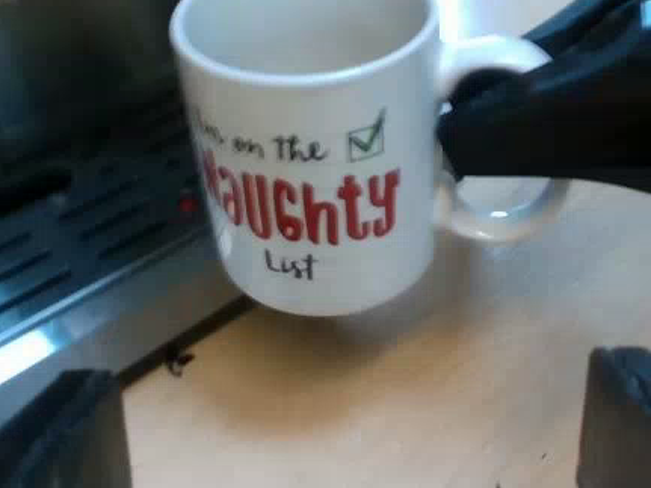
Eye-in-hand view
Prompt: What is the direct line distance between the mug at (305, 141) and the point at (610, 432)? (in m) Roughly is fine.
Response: About 0.17 meters

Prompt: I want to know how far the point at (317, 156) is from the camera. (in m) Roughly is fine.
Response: About 0.27 meters

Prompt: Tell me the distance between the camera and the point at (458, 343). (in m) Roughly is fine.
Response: About 0.42 meters

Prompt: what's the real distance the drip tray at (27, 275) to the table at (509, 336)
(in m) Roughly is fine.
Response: About 0.21 meters

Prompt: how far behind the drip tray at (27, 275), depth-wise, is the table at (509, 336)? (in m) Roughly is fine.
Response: About 0.06 meters

